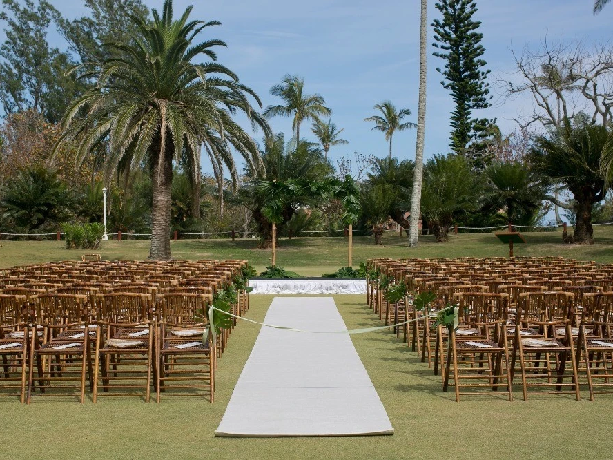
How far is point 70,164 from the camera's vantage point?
164 feet

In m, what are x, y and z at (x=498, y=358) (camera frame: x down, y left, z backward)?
(1.34, -1.99, -7.72)

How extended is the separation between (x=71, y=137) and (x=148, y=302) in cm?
1800

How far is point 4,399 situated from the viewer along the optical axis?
285 inches

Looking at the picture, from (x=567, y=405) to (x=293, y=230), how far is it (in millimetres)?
37099

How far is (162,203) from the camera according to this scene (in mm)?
25667

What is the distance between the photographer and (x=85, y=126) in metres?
24.8

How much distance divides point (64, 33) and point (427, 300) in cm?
6388

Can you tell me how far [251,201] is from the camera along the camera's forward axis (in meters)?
36.9

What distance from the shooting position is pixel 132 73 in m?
24.8

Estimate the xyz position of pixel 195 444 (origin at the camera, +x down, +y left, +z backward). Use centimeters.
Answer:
(164, 85, -568)

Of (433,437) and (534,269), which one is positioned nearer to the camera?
(433,437)

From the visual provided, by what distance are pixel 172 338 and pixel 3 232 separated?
35.1 m

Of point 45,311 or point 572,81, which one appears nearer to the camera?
point 45,311

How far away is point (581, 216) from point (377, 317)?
71.4 ft

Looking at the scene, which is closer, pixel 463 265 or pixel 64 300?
pixel 64 300

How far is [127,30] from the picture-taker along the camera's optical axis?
61.0m

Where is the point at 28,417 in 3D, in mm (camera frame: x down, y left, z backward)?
(1655, 2453, -6537)

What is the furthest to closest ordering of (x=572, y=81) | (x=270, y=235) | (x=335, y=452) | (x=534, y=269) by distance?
(x=572, y=81)
(x=270, y=235)
(x=534, y=269)
(x=335, y=452)

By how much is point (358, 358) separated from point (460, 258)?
1025 centimetres

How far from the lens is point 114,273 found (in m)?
12.7

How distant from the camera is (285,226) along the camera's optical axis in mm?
41808

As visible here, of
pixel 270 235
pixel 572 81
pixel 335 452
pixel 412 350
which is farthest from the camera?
pixel 572 81
